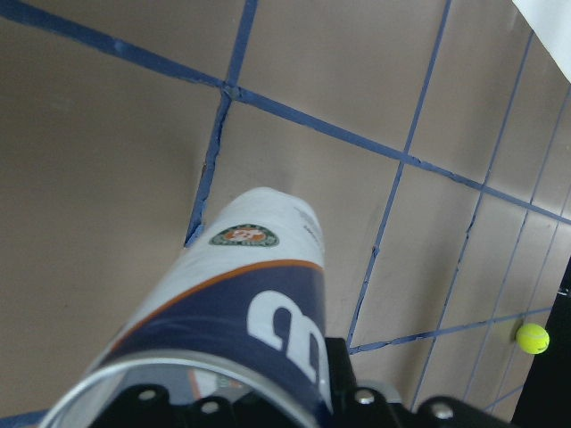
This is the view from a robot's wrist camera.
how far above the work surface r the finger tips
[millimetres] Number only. 170
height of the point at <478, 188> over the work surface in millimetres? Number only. 0
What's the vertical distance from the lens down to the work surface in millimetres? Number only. 260
